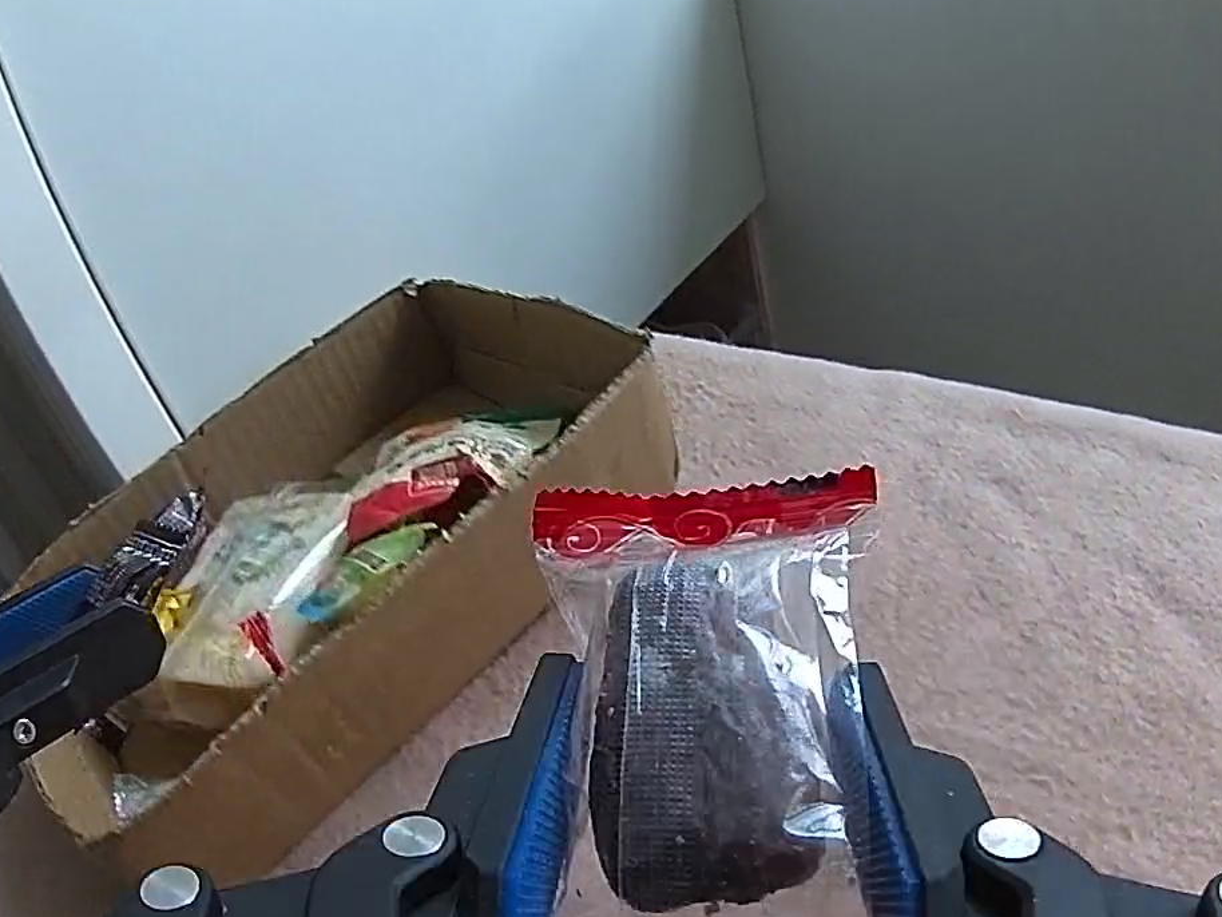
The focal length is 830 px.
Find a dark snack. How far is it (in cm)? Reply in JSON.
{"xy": [698, 775], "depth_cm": 9.0}
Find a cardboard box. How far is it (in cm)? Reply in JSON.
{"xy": [439, 348], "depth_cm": 40.1}
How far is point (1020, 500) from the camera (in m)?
0.29
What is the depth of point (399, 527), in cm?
26.3
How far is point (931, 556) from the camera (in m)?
0.28
